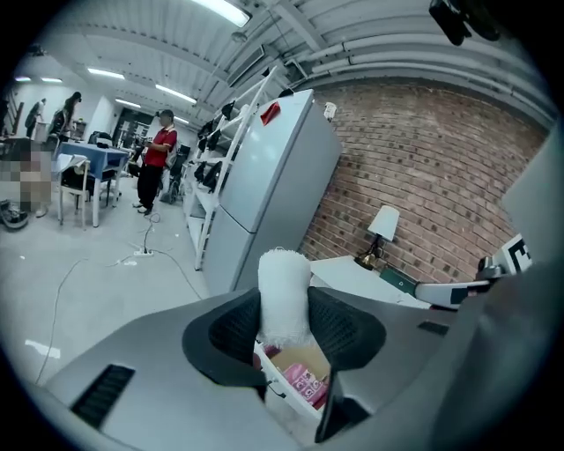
[INFO] depth at the surface at 205,166: 149.9 cm
[INFO] viewer distance to the white cloth-like roll @ 283,291: 8.4 cm
[INFO] estimated depth of the surface at 397,262: 69.7 cm
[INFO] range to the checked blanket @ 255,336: not in this picture
